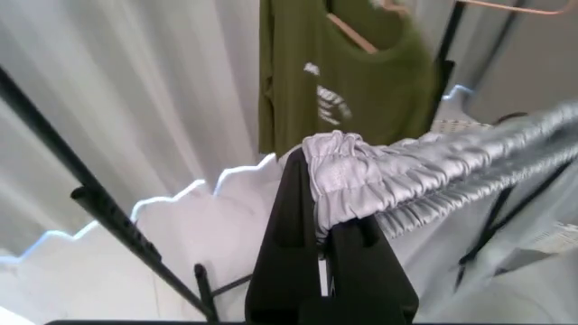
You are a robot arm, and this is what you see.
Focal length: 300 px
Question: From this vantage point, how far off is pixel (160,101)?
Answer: Pixel (160,101) sits about 103.1 centimetres away.

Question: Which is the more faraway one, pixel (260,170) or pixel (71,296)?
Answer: Pixel (260,170) lies farther out.

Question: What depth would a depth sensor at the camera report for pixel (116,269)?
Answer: Depth: 113.5 centimetres.

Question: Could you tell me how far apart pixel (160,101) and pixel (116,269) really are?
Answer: Around 67.6 centimetres, point to point.

